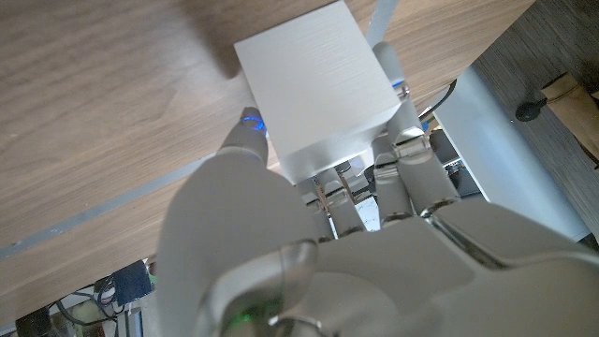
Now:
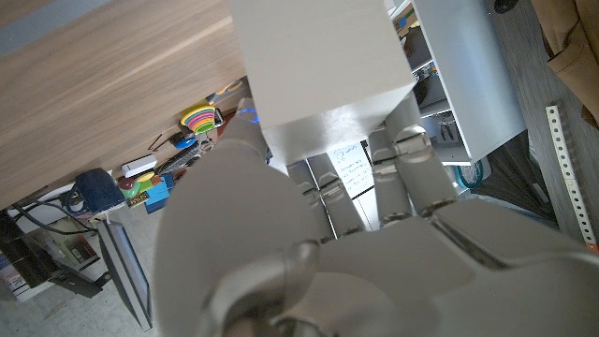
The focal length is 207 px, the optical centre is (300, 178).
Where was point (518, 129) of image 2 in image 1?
[580, 232]
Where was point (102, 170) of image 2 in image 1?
[140, 261]
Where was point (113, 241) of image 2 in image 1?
[127, 333]
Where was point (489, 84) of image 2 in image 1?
[529, 183]
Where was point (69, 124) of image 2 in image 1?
[127, 241]
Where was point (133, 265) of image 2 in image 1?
out of view
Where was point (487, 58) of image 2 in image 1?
[519, 158]
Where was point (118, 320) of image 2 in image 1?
out of view
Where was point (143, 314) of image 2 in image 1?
out of view
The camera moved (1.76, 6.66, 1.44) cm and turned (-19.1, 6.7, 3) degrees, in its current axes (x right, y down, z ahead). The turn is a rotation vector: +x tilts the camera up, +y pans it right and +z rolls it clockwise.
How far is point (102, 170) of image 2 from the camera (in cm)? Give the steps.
Same point in image 1: (140, 261)
Lens distortion: small, but non-square pixels can throw off triangulation
Estimated depth ≈ 61.2 cm
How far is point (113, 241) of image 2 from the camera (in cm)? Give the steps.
Same point in image 1: (127, 333)
Lens distortion: small, but non-square pixels can throw off triangulation
Estimated depth ≈ 69.5 cm
